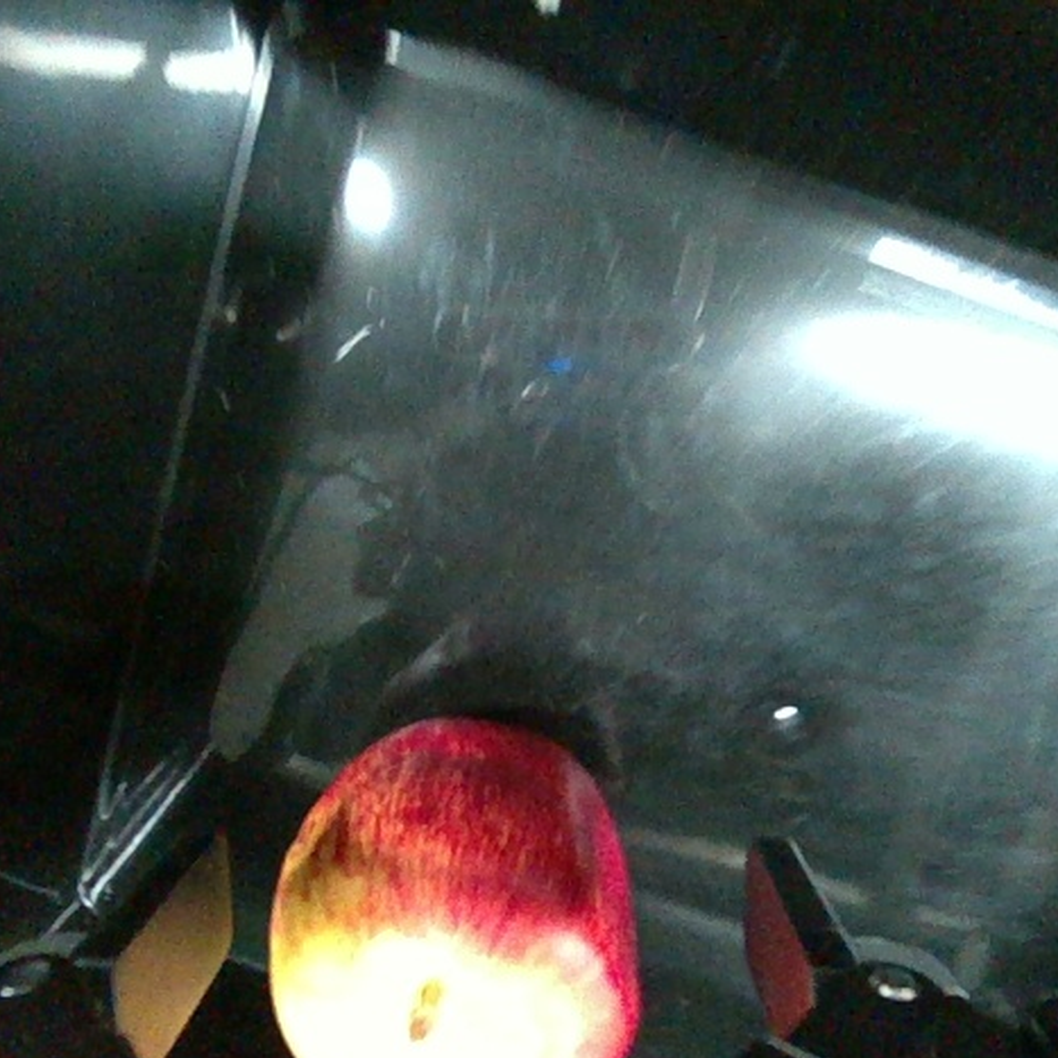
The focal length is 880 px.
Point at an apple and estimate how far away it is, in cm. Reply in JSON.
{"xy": [451, 939], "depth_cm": 13.9}
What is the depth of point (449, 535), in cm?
19.4
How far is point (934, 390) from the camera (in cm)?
17.8
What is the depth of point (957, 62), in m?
0.119
